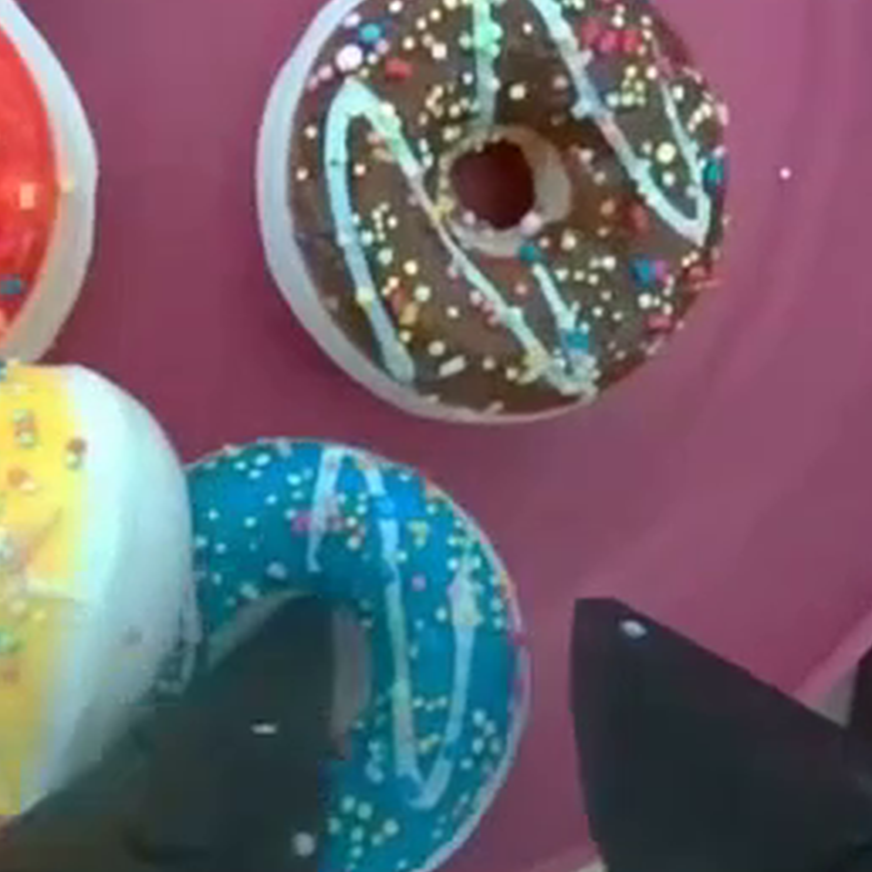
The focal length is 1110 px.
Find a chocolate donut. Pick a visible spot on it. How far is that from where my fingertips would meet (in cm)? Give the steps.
Where the fingertips would meet: at (473, 646), depth ~ 10.9 cm
Chocolate donut: at (495, 45), depth ~ 10.8 cm
Ahead = object depth - fingertip depth = 10.8 - 10.9 = -0.1 cm
Right of the fingertips ~ 0.2 cm
Down from the fingertips ~ -5.9 cm
Total distance = sqrt(ahead**2 + right**2 + down**2) = sqrt((-0.1)**2 + 0.2**2 + (-5.9)**2) = 5.9 cm
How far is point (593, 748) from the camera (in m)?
0.10
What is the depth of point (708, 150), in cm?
11.2
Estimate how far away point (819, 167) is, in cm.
12.2
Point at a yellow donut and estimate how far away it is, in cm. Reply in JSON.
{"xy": [8, 572], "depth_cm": 8.3}
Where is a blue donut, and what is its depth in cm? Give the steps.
Pixel: (322, 522)
Edge pixels: (283, 442), (460, 844)
Size in pixels = sqrt((460 - 283)**2 + (844 - 442)**2) = 439 px
True size ~ 4.3 cm
Depth = focal length * true size / size in pixels = 1110 * 4.3 / 439 = 10.9 cm
